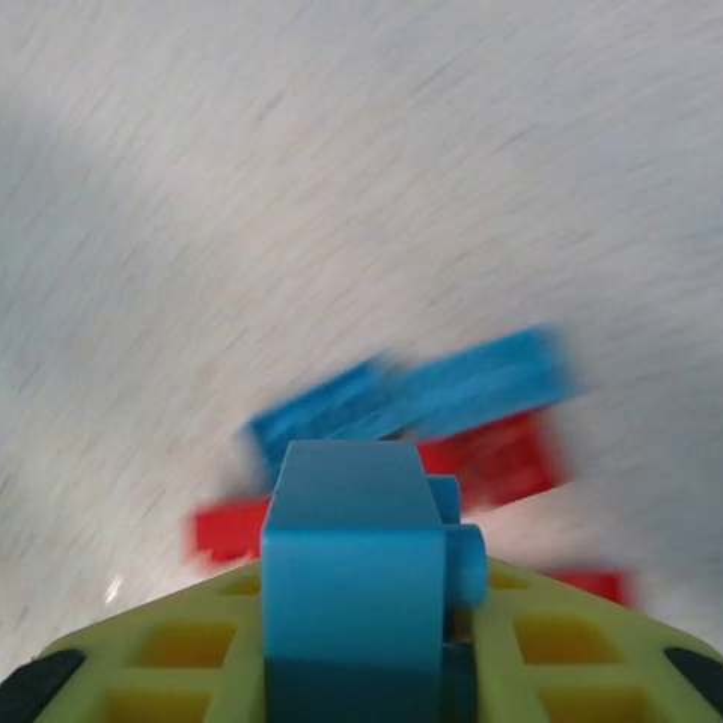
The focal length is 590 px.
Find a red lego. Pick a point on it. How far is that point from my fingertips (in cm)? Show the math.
Where the fingertips would meet: at (369, 586), depth ≈ 9.3 cm
Red lego: at (500, 460), depth ≈ 22.6 cm
Forward = object depth - fingertip depth = 22.6 - 9.3 = 13.3 cm
Right of the fingertips ≈ 5.2 cm
Down from the fingertips ≈ 0.1 cm
Distance = √(forward² + right² + down²) = √(13.3² + 5.2² + 0.1²) = 14.3 cm
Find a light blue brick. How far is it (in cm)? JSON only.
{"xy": [369, 553], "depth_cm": 6.2}
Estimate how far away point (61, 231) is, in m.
0.299
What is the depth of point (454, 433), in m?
0.234
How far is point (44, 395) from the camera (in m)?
0.277
